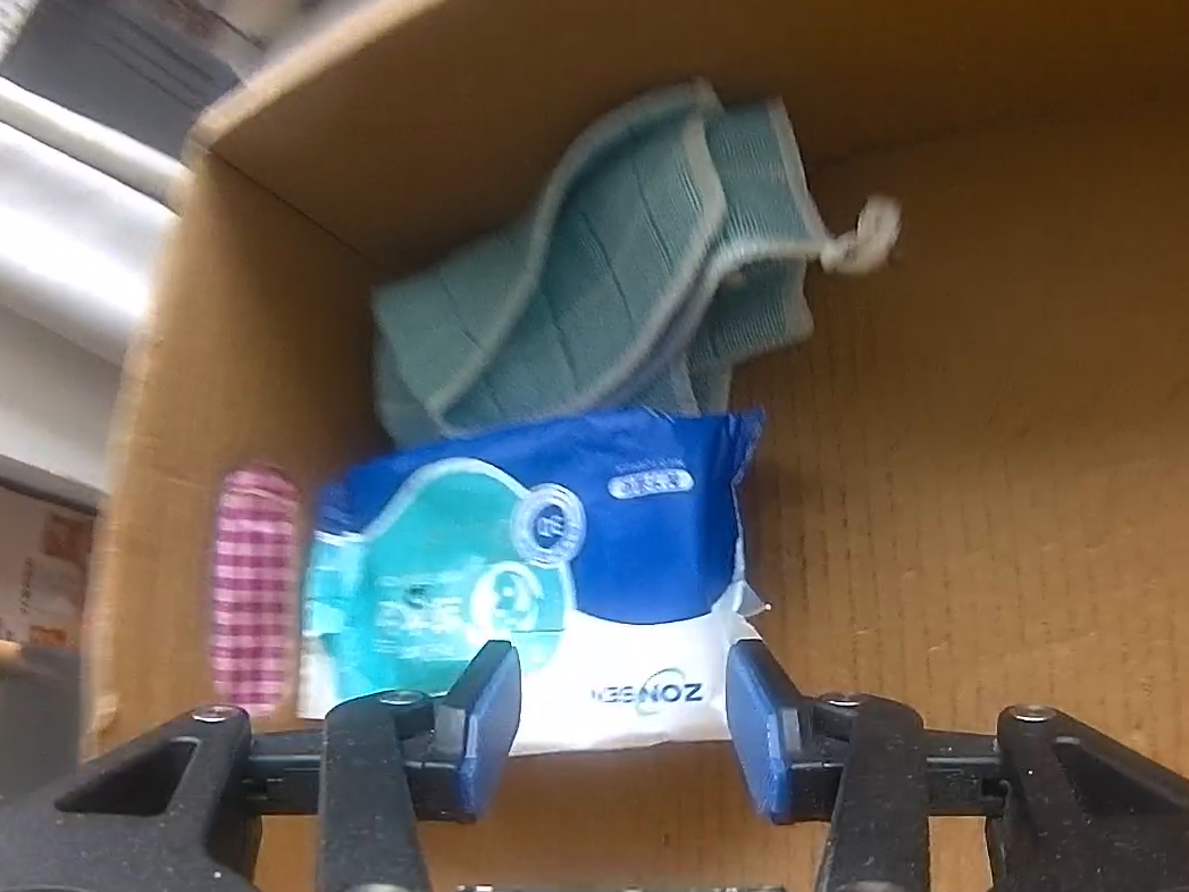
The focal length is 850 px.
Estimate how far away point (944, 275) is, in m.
0.217
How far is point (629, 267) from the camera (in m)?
0.221
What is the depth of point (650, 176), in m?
0.216
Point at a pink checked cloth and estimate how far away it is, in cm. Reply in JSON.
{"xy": [256, 516], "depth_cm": 24.2}
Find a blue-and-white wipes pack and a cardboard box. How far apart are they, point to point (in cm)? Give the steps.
Blue-and-white wipes pack: at (589, 542), depth: about 20.5 cm
Cardboard box: at (1171, 434), depth: about 17.6 cm
Difference across the image: about 14.4 cm
Depth difference = 20.5 - 17.6 = 2.9 cm
Straight-line distance = sqrt(difference across the image^2 + depth difference^2) = sqrt(14.4^2 + 2.9^2) = 14.7 cm
